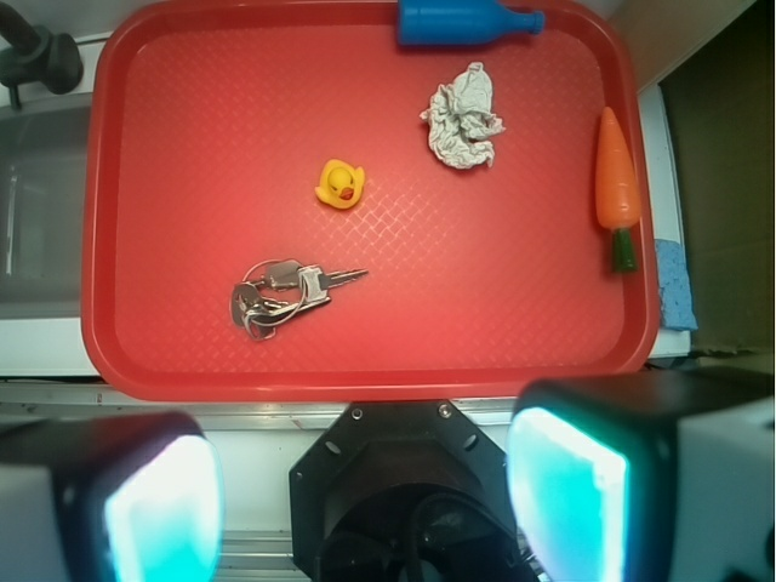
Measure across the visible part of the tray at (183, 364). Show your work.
Actual size: about 41.6 cm
Edges: (86, 201), (648, 201)
Apparent size = 648 - 86 = 562 px
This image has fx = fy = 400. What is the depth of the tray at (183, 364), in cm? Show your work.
Depth = focal length * actual size / apparent size = 400 * 41.6 / 562 = 29.6 cm
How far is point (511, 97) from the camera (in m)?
0.304
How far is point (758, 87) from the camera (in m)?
0.225
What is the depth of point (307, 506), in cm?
26.2
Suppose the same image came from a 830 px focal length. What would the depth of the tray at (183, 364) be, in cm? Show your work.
Depth = focal length * actual size / apparent size = 830 * 41.6 / 562 = 61.4 cm
